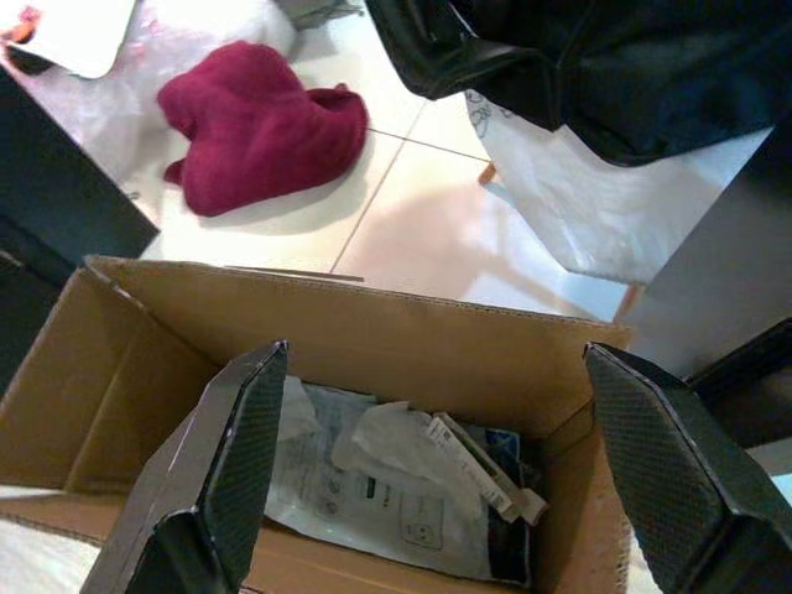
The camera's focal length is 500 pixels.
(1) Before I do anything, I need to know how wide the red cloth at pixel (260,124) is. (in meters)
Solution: Looks like 0.340 meters.
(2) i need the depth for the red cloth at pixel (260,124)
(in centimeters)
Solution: I'd estimate 85.9 centimeters.
